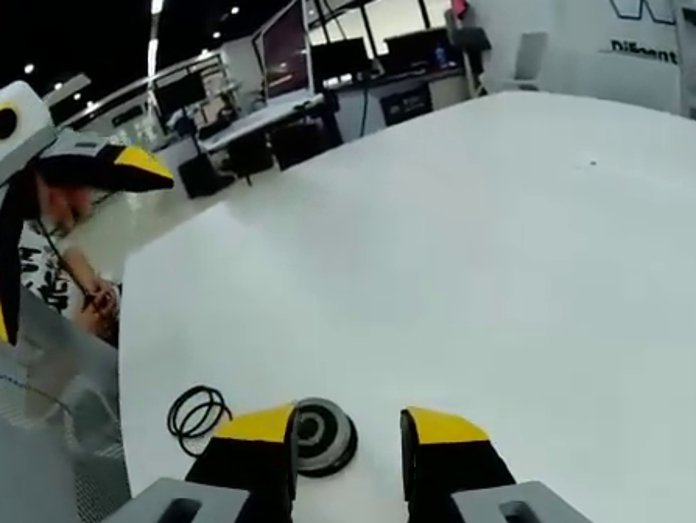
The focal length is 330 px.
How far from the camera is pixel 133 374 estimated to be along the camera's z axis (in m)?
0.24

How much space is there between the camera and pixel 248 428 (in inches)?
3.48

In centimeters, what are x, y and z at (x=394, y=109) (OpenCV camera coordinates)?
(30.3, -98.5, 196.6)

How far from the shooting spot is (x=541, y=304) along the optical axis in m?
0.20

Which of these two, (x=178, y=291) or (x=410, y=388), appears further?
(x=178, y=291)

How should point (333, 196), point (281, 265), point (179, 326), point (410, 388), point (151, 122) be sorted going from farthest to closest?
point (151, 122), point (333, 196), point (281, 265), point (179, 326), point (410, 388)

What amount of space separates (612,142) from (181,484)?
625 mm

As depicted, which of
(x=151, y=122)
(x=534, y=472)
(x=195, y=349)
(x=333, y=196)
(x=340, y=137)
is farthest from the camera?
(x=151, y=122)

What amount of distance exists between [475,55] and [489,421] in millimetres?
2549

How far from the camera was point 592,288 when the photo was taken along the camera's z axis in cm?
18.8

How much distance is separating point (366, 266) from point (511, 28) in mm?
2301

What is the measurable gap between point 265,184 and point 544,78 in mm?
1936

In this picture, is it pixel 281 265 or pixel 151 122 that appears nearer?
pixel 281 265

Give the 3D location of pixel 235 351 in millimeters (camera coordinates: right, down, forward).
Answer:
(-86, 69, 237)

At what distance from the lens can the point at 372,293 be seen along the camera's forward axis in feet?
0.83

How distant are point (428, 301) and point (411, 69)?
8.083ft

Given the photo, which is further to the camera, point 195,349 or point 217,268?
point 217,268

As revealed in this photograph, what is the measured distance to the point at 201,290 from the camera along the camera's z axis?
326 millimetres

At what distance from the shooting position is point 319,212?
0.41m

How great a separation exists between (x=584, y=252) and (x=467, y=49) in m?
2.35

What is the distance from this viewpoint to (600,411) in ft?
0.40

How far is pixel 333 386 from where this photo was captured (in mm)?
191

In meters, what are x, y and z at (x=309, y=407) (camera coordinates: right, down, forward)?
(-0.020, 0.077, 0.161)
